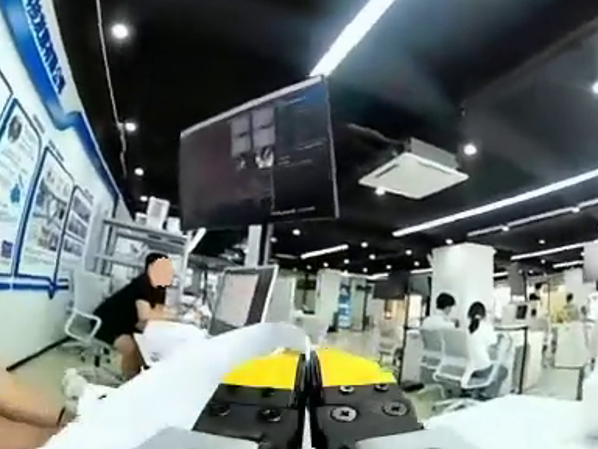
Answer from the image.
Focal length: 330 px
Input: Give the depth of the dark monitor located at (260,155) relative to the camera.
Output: 852 millimetres
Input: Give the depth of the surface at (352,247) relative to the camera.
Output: 5204 millimetres
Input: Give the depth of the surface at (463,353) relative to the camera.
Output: 2607 millimetres
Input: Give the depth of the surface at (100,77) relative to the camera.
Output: 2560 millimetres
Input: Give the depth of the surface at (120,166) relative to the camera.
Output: 4458 millimetres
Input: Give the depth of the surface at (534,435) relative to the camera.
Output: 475 millimetres
